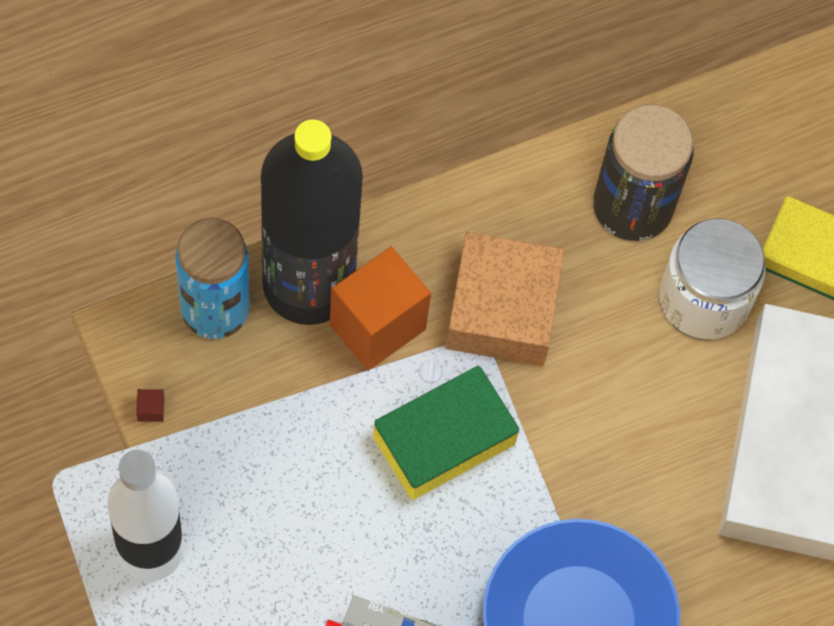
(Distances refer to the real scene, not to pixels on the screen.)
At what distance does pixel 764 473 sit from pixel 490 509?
0.25m

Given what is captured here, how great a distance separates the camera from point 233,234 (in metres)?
2.22

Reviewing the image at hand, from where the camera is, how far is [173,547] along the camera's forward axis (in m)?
2.19

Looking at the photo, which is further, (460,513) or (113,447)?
(113,447)

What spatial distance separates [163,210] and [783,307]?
3.248 feet

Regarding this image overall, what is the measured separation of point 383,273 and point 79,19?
1.07 meters

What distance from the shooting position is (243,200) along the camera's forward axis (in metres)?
3.12

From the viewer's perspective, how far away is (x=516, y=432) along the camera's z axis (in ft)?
7.46

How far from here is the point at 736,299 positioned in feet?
7.49

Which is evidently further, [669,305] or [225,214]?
[225,214]

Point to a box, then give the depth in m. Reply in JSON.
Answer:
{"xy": [505, 299], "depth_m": 2.312}

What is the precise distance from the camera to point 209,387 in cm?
232.1

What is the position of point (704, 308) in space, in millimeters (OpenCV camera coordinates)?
(265, -4, 2293)

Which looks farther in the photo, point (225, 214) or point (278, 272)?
point (225, 214)

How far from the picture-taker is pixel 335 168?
6.929ft

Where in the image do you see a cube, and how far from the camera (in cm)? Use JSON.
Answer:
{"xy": [150, 405], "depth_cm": 228.6}

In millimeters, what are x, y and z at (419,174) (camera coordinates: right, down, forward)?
(4, -175, 3142)

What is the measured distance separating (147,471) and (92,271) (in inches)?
41.62

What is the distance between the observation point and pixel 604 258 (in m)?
2.39
